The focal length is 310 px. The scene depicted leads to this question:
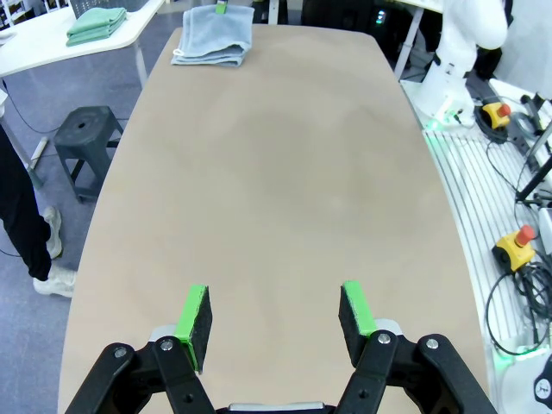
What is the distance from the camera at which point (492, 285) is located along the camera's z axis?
56.0 cm

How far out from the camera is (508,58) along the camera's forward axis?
6.399 feet

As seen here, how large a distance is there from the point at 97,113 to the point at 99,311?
1.230 m

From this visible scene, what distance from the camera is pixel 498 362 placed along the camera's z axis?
1.520 ft

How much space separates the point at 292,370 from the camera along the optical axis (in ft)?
1.134

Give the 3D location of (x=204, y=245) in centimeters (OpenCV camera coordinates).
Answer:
(-9.7, 4.6, 42.9)

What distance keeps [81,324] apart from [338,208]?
0.414 m

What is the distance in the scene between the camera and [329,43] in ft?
2.506

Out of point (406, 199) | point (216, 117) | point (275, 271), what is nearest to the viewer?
point (275, 271)

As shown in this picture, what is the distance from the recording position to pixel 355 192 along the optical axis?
494 mm

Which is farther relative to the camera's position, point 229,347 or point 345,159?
point 345,159

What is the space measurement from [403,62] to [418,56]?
2.649ft

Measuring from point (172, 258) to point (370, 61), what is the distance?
2.228ft

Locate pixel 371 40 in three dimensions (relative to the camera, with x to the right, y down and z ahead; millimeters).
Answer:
(287, -512, 802)

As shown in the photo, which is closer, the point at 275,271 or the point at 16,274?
the point at 275,271

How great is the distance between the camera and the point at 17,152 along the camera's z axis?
4.714 ft

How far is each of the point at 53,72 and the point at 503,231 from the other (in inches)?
131.28

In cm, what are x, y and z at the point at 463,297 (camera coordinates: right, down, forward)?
(28.6, 13.0, 40.2)

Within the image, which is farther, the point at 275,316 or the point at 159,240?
the point at 159,240

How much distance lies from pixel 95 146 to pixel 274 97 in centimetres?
97.0

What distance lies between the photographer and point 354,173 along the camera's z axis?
0.514 m

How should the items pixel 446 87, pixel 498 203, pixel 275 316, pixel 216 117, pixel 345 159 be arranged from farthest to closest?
pixel 446 87 > pixel 498 203 > pixel 216 117 > pixel 345 159 > pixel 275 316

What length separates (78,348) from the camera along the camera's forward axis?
1.094 feet
